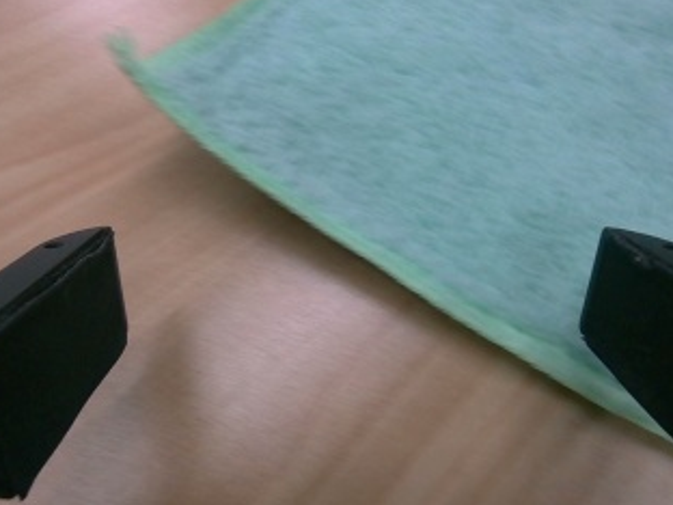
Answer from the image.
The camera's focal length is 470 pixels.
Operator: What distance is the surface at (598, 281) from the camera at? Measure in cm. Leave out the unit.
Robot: 8.4
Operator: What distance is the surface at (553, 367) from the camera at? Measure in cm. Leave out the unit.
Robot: 10.6
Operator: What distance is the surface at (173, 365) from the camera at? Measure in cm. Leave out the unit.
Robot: 10.7
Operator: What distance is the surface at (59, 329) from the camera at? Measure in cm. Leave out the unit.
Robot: 6.7
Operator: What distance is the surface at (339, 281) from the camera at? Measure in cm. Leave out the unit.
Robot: 11.7
